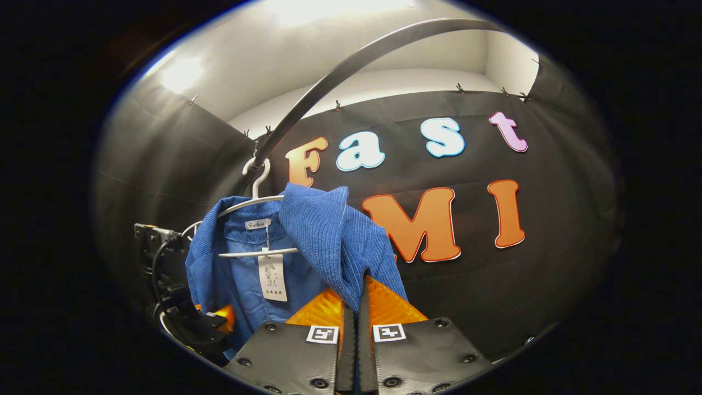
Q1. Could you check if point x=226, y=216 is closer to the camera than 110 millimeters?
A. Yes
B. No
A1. B

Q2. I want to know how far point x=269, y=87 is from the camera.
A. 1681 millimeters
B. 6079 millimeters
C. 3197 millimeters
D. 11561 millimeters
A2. A

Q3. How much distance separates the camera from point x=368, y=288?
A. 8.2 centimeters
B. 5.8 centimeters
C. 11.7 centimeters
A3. C

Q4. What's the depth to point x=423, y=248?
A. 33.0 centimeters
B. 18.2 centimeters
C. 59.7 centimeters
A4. C

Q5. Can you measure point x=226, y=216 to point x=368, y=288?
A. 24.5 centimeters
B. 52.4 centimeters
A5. A

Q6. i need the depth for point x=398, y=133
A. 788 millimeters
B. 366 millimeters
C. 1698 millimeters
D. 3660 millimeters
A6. A

